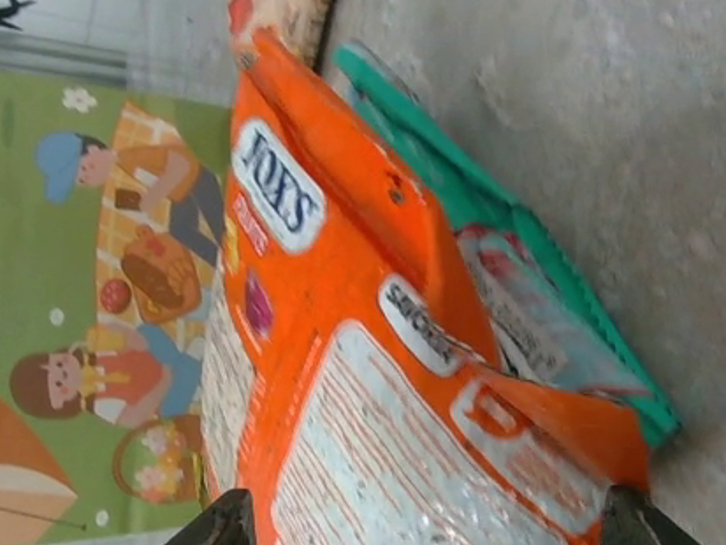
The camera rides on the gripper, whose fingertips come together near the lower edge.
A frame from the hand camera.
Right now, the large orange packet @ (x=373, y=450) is 3 cm from the gripper tips.
